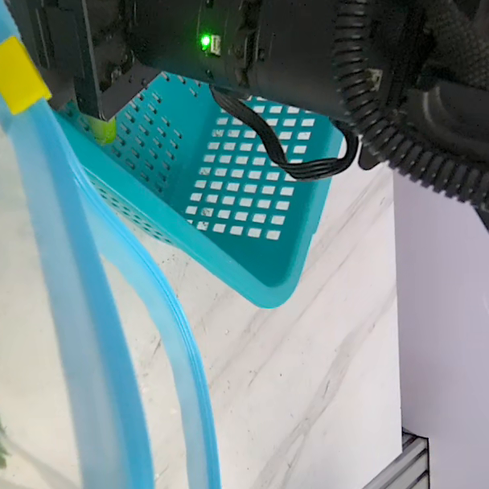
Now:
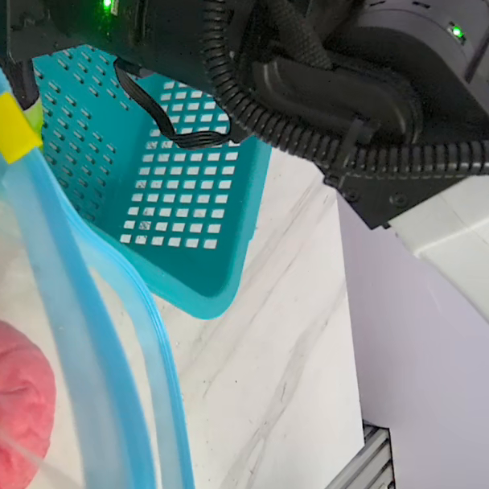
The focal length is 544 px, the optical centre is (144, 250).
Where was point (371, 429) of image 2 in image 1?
[409, 438]
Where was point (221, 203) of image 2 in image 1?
[286, 195]
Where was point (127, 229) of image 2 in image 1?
[189, 214]
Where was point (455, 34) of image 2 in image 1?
moved
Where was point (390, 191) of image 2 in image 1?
moved
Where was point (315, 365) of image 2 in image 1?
[359, 367]
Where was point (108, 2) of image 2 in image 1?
moved
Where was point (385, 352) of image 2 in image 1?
[431, 361]
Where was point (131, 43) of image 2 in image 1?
moved
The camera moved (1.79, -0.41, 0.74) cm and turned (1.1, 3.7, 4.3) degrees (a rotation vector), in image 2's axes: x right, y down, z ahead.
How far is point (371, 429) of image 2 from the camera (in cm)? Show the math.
Same point in image 1: (409, 438)
Lens distortion: small, but non-square pixels can throw off triangulation
Estimated depth ≈ 77.0 cm
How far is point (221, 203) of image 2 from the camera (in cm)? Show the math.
Same point in image 1: (286, 195)
Lens distortion: small
With the camera's turn undone = (286, 195) rotated by (-1.1, -3.7, -4.3) degrees = (245, 197)
Parallax in x = 245 − 221 = 24 px
Pixels from centre = 245 − 144 = 101 px
Depth = (focal length × move right − pixels from centre × move ahead) ÷ parallax = (544 × 1.79 − 101 × 0.74) ÷ 24 = (973.76 − 74.74) ÷ 24 = 899.02 ÷ 24 = 37.5 cm
